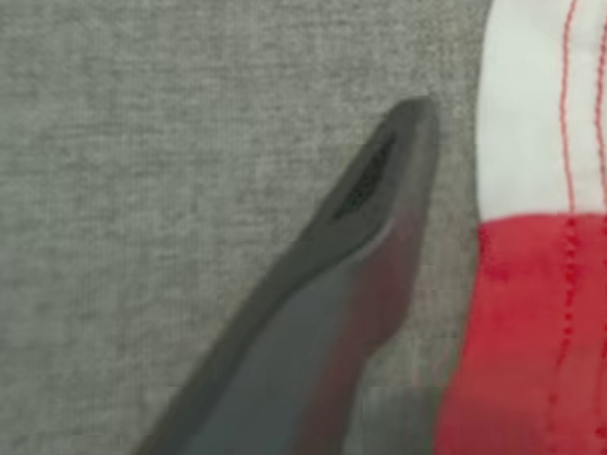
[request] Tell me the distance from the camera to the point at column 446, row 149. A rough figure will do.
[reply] 10cm.
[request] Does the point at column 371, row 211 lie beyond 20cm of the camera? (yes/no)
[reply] No.
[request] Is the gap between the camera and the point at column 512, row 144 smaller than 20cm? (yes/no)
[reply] Yes.
